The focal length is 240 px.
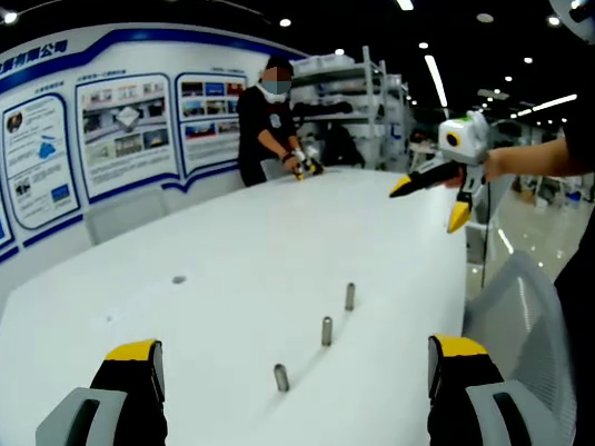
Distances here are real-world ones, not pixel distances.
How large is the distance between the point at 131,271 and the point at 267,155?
124.4 cm

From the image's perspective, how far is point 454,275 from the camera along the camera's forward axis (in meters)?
0.46

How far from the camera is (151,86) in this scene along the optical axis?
162.3 cm

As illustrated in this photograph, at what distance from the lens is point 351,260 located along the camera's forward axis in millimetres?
566

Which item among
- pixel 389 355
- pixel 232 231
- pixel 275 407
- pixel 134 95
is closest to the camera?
pixel 275 407

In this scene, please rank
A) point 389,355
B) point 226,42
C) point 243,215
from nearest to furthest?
point 389,355, point 243,215, point 226,42

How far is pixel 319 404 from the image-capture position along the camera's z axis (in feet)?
0.78

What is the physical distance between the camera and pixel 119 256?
64.2 cm

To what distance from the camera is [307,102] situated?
2568mm

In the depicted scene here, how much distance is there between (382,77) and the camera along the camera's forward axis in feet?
7.44

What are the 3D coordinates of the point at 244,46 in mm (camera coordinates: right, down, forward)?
(-649, -2236, 2302)

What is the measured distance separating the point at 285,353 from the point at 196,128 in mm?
2412

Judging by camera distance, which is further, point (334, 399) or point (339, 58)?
point (339, 58)

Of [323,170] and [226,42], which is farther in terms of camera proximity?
[226,42]

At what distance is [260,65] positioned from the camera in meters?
2.59

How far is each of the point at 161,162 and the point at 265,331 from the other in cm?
213.9

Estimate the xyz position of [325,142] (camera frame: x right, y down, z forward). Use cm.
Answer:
(30.4, -87.1, 245.2)

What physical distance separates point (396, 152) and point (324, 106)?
1547 mm

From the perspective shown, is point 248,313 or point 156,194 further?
point 156,194

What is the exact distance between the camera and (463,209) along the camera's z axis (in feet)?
0.91

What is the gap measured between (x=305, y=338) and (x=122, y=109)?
7.387 ft

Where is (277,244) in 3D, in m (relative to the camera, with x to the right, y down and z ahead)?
(-0.058, 0.061, 0.680)

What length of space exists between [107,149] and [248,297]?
198.3cm
